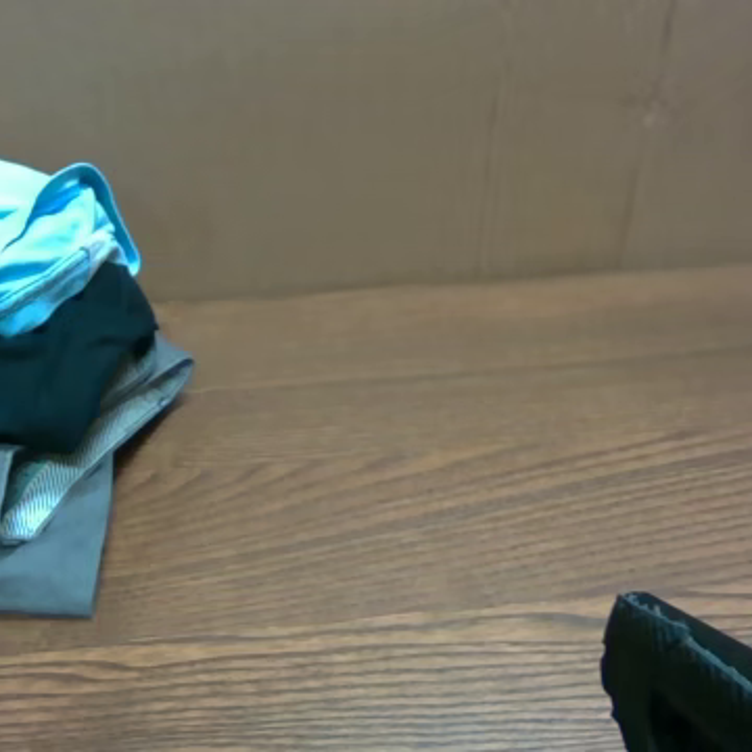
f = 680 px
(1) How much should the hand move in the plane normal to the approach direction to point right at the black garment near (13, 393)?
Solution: left 0.127 m; down 0.075 m
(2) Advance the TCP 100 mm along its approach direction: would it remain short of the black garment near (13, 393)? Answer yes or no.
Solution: yes
